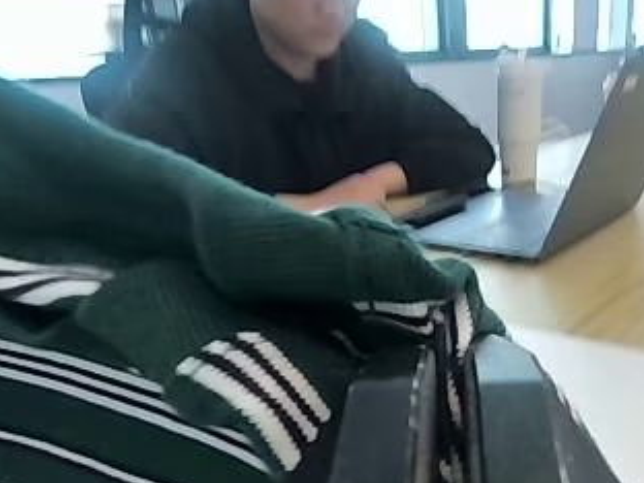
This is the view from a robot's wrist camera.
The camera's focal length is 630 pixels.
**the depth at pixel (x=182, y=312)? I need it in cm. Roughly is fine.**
I'd estimate 9 cm.

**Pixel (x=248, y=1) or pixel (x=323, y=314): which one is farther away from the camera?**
That's pixel (x=248, y=1).

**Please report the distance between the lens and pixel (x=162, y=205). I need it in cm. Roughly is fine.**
Around 10 cm.

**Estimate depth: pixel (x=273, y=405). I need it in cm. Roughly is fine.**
About 9 cm from the camera.

